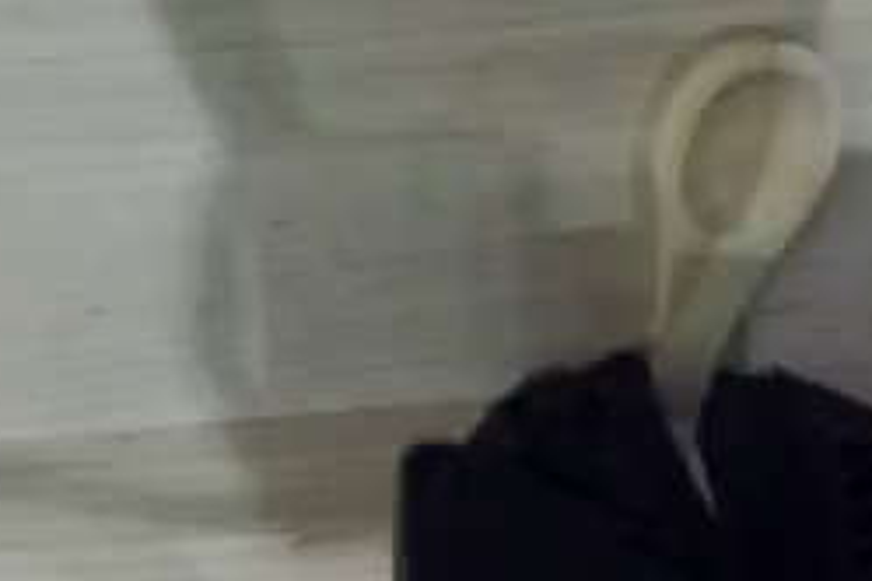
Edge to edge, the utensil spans 2.4cm.
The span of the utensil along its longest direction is 5.1cm.
